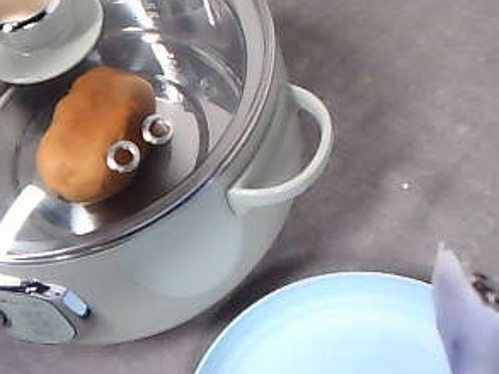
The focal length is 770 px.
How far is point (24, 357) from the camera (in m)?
0.481
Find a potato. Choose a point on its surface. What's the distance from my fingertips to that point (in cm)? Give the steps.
Where the fingertips would meet: pixel (174, 284), depth ≈ 13.4 cm
Potato: pixel (106, 104), depth ≈ 44.6 cm
Forward = object depth - fingertip depth = 44.6 - 13.4 = 31.2 cm
Right of the fingertips ≈ -4.0 cm
Down from the fingertips ≈ -4.5 cm
Total distance = sqrt(forward^2 + right^2 + down^2) = sqrt(31.2^2 + (-4.0)^2 + (-4.5)^2) = 31.8 cm
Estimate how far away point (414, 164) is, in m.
0.495
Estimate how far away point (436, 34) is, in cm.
54.5
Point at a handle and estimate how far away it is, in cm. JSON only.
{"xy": [242, 198], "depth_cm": 37.4}
